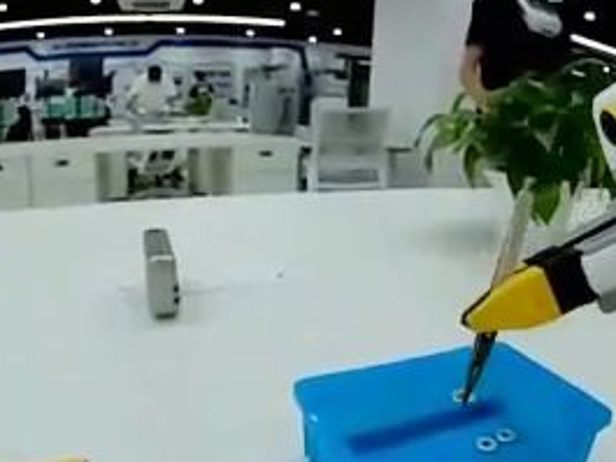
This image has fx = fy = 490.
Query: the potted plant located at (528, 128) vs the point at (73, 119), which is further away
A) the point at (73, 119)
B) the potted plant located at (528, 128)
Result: A
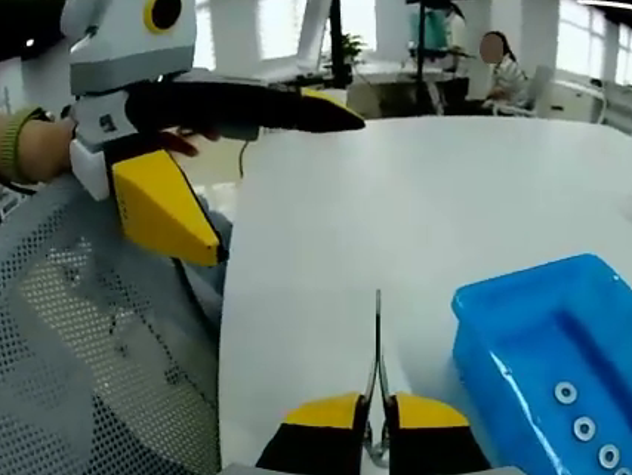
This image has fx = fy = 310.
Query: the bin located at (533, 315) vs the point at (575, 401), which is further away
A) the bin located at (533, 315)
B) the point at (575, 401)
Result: A
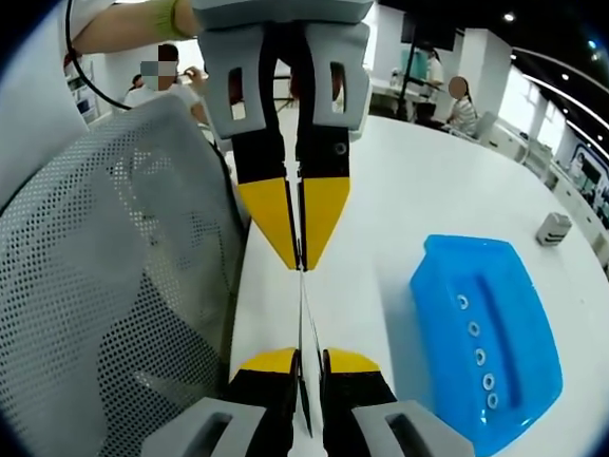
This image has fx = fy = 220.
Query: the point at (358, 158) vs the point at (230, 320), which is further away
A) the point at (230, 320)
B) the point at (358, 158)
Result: B
